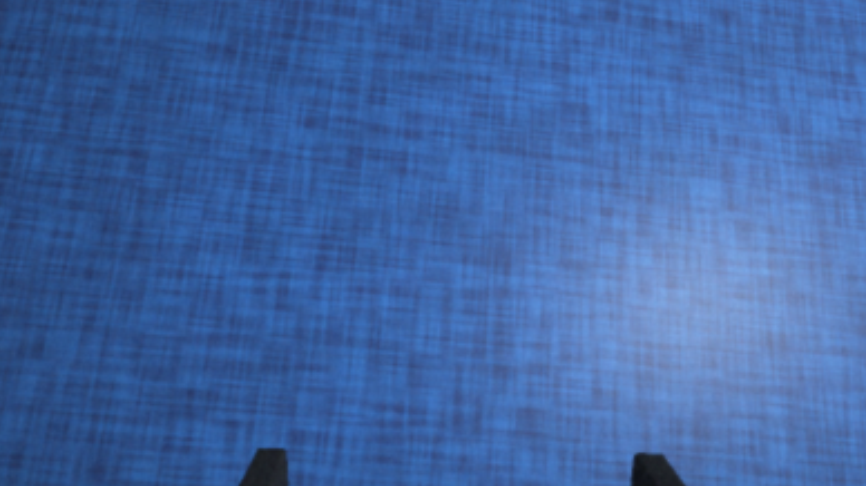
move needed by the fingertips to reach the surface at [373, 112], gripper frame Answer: 1.8 inches left, 3.7 inches up, 11.2 inches forward
